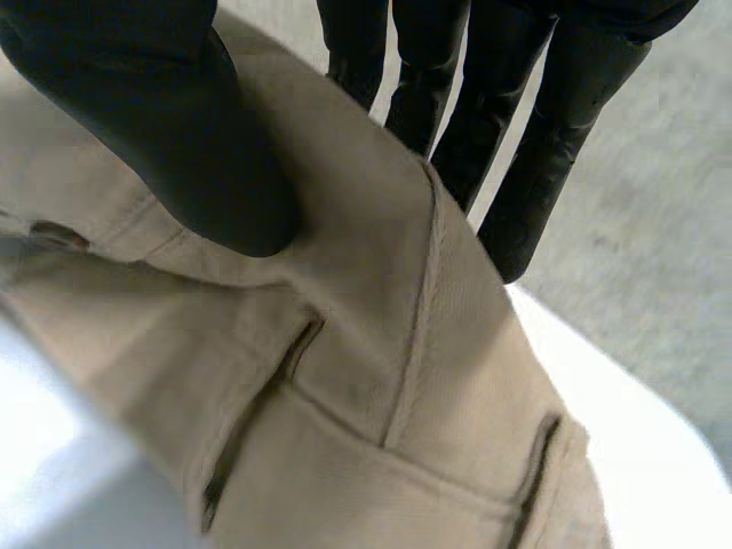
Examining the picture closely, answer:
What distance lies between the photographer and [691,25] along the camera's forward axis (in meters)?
0.463

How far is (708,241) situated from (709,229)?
0.57 inches

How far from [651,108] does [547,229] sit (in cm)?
17.1

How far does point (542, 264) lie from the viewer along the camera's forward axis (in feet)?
1.908

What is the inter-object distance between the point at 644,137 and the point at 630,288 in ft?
0.585

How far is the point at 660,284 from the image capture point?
1.755 feet

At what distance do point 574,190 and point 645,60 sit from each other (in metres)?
0.153

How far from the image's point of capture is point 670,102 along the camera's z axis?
0.486 meters

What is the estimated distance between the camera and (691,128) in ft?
1.591

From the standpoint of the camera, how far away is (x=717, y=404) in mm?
545

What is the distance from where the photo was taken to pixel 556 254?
22.51 inches

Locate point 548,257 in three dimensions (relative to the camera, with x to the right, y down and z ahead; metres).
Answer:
(0.239, -0.016, 0.576)

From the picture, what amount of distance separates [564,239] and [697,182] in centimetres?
14.9

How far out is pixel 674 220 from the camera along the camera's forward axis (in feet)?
1.682

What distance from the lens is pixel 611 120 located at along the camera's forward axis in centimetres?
51.2

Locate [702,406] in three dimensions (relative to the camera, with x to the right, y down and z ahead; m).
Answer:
(0.421, 0.168, 0.551)

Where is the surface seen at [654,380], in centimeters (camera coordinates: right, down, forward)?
(36.8, 13.8, 56.2)

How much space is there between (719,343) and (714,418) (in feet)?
0.326
